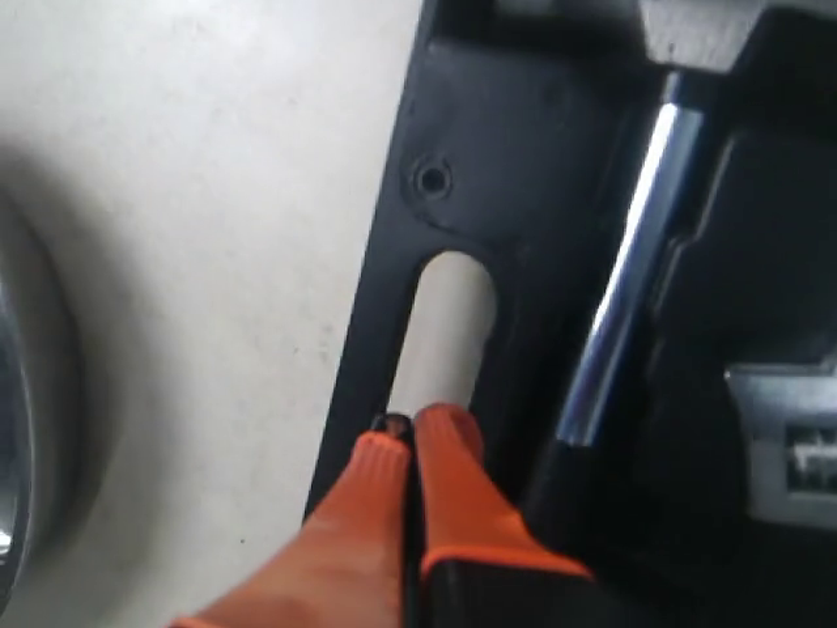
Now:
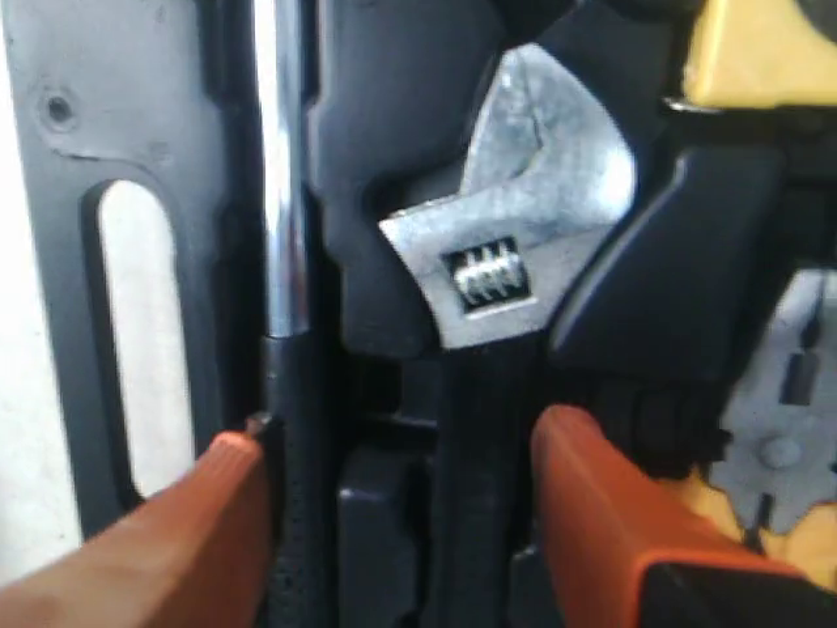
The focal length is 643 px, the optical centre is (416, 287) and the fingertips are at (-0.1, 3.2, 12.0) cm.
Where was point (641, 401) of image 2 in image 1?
out of view
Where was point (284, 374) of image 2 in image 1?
[554, 480]
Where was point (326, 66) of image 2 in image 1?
[709, 208]
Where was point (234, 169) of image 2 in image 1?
[579, 275]
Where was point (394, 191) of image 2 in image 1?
[739, 345]
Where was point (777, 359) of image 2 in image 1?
out of view
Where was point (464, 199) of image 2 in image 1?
[830, 378]
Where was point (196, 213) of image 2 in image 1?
[528, 304]
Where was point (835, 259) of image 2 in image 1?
out of view
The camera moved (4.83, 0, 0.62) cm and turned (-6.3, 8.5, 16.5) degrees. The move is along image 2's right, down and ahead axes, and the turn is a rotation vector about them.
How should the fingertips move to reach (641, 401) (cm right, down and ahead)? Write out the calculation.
Match in image 1: out of view, so can't triangulate
Depth ≈ 13.9 cm
Right of the camera = (x − centre x) × depth / focal length = (641 − 416) × 13.9 / 643 = 4.9 cm
Down from the camera = (y − centre y) × depth / focal length = (401 − 287) × 13.9 / 643 = 2.5 cm
Offset = (right, down, depth) − fingertips = (4.9, 2.5, 13.9) − (-0.1, 3.2, 12.0) = (5.0, -0.7, 1.9) cm
Would the fingertips close on that exact spot? no
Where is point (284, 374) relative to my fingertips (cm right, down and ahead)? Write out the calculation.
Match in image 1: (554, 480)
Lens distortion: small
Corrected for the turn = (554, 480) rotated by (6.3, -8.5, -16.5) degrees = (492, 371)
Disparity in x = 492 − 284 = 208 px
Pixels from centre = 492 − 416 = 76 px
Depth = (focal length × move right − pixels from centre × move ahead) / disparity = (643 × 4.83 − 76 × 0.62) / 208 = (3105.69 − 47.12) / 208 = 3058.57 / 208 = 14.7 cm
Right of the camera = (x − centre x) × depth / focal length = (284 − 416) × 14.7 / 643 = -3.0 cm
Down from the camera = (y − centre y) × depth / focal length = (374 − 287) × 14.7 / 643 = 2.0 cm
Offset = (right, down, depth) − fingertips = (-3.0, 2.0, 14.7) − (-0.1, 3.2, 12.0) = (-2.9, -1.2, 2.7) cm
Would the fingertips close on that exact spot? no
